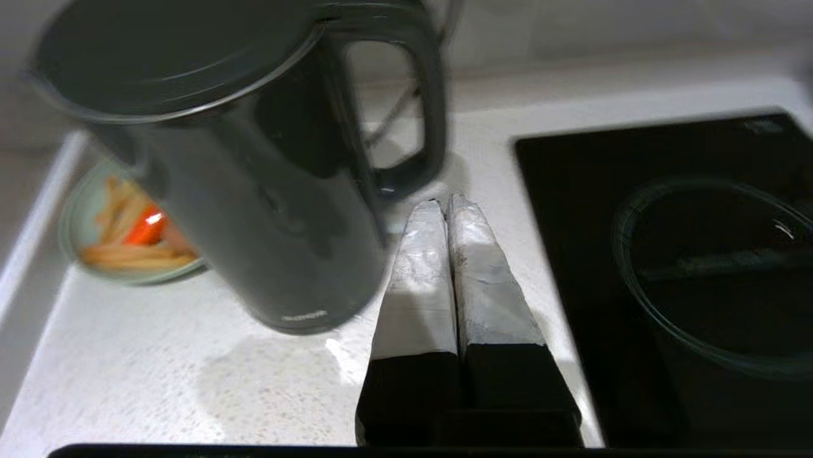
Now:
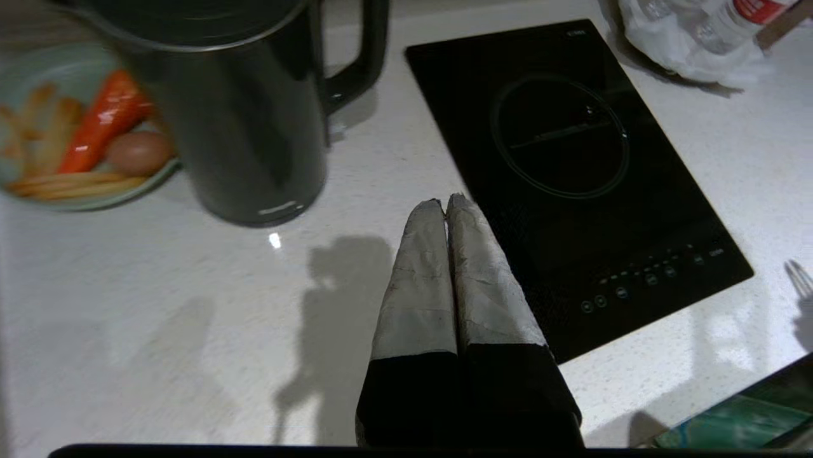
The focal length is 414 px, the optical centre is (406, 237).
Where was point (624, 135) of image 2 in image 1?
out of view
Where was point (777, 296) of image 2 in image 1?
out of view
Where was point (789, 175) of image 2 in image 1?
out of view
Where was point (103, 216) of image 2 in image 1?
[148, 292]
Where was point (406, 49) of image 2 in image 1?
[516, 142]
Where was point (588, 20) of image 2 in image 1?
[783, 111]
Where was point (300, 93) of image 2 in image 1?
[307, 184]
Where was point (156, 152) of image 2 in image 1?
hidden
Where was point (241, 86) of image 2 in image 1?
[207, 171]
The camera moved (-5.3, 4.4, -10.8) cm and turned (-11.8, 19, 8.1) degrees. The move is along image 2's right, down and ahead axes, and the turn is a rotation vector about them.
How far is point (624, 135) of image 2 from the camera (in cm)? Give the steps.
Match in image 1: out of view, so can't triangulate
Estimated depth ≈ 56.5 cm
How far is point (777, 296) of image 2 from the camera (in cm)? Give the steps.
Match in image 1: out of view, so can't triangulate
Estimated depth ≈ 51.6 cm
